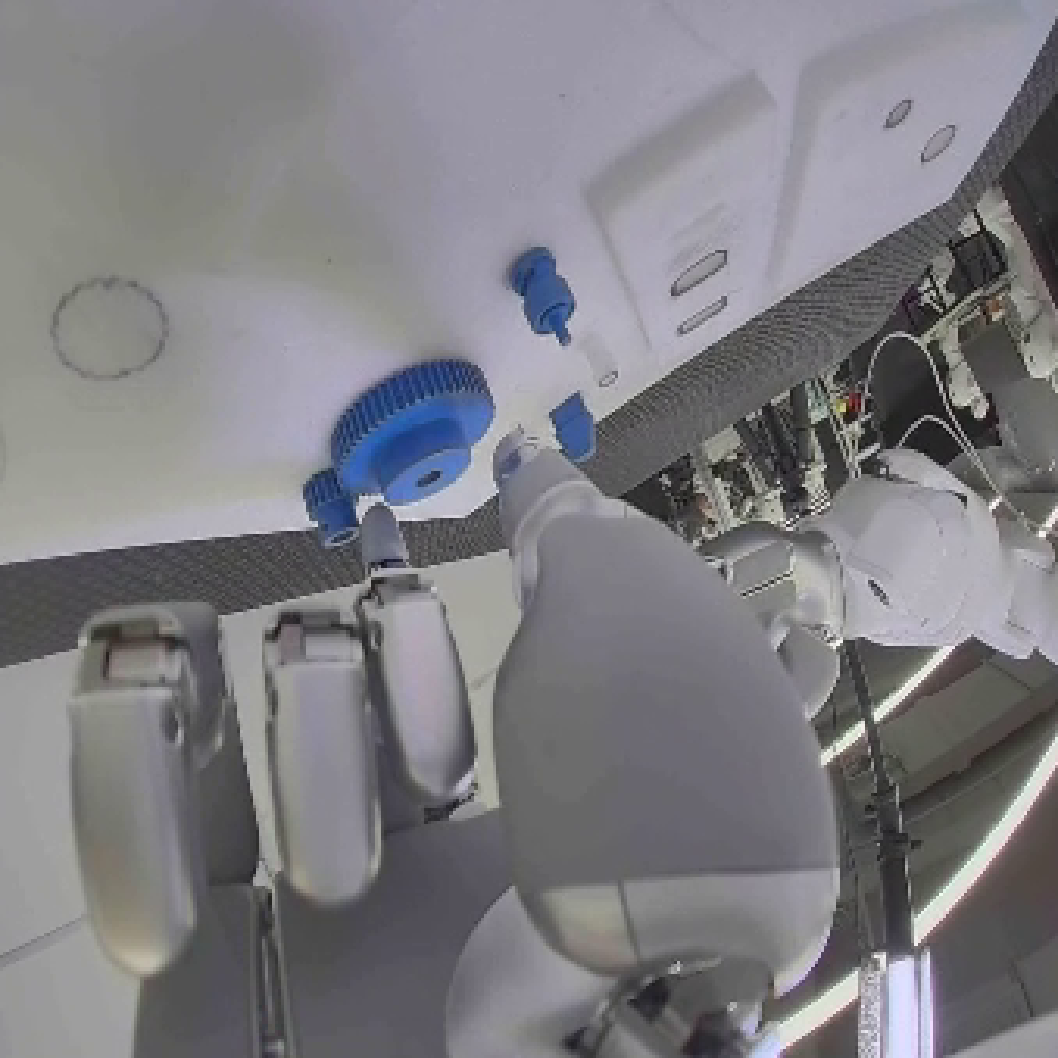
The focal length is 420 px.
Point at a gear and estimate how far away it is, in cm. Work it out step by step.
Position in the image: (407, 429)
Endpoints: (333, 474), (492, 394)
Size in the image = sqrt((492 - 333)^2 + (474 - 394)^2) = 178 px
Real size: about 5.7 cm
Distance = focal length * real size / size in the image = 420 * 5.7 / 178 = 13.4 cm
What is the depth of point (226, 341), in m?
0.077
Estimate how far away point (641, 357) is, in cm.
19.2
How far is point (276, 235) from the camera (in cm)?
6.2
